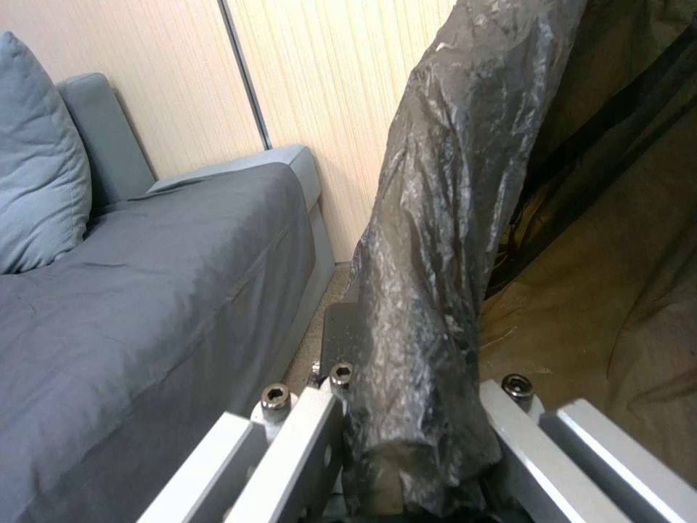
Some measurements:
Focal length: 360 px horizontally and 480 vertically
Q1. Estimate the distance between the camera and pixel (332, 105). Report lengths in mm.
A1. 772 mm.

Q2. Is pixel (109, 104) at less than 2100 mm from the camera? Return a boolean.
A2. True

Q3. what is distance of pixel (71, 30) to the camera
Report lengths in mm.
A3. 872 mm.

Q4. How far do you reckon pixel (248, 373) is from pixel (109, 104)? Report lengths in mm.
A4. 739 mm.

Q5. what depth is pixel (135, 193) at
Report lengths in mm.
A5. 975 mm.

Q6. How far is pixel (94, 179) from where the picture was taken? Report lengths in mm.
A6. 927 mm.

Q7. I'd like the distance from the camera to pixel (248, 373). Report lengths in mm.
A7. 579 mm.

